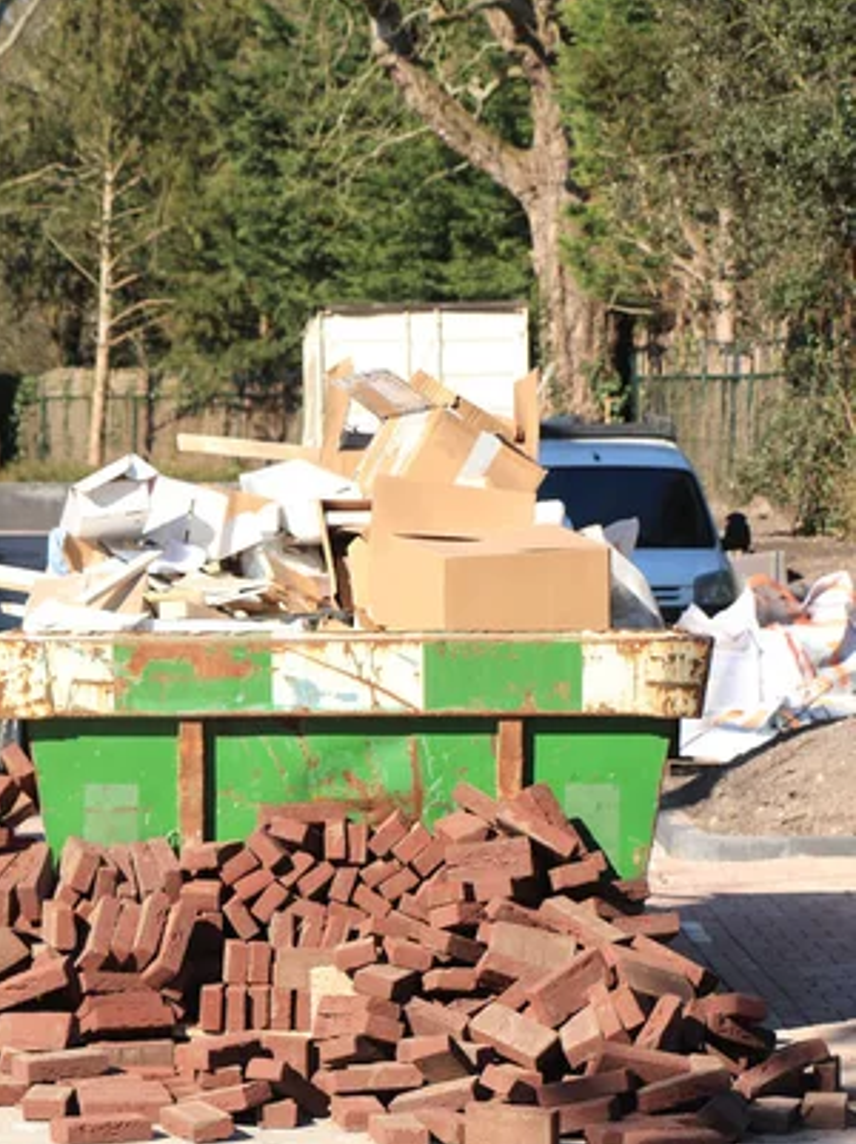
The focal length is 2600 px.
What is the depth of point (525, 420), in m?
9.20
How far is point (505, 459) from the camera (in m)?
8.79
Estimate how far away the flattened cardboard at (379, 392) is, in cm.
953.9
